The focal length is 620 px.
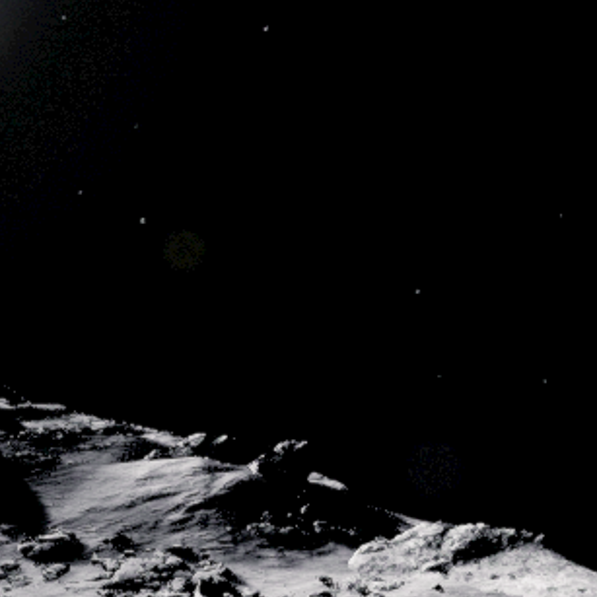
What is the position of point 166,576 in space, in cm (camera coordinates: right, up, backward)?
(-557, -1202, -2511)

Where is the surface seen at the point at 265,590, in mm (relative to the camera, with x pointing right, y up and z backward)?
(-1400, -12551, -25024)

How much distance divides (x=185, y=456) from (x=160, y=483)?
6781 millimetres

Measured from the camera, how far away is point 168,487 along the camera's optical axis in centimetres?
3720

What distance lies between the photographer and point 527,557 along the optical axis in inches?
1094

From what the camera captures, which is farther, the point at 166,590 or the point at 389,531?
the point at 389,531

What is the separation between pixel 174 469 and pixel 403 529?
15.3m

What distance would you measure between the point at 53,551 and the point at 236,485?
458 inches

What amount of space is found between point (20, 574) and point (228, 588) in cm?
946

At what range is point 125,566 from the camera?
26.4 m

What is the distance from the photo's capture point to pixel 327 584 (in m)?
25.6

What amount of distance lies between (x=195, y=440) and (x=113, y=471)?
25.2 ft

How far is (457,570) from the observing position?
2675cm

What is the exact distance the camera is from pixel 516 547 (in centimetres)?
2887

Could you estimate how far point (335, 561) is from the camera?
29.3 metres

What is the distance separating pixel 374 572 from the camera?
90.9 ft

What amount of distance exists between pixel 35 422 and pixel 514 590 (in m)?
41.9

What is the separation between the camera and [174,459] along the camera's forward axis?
42.3m

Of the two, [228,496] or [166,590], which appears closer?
[166,590]

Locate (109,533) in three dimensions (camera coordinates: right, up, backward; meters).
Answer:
(-9.85, -12.70, -31.33)
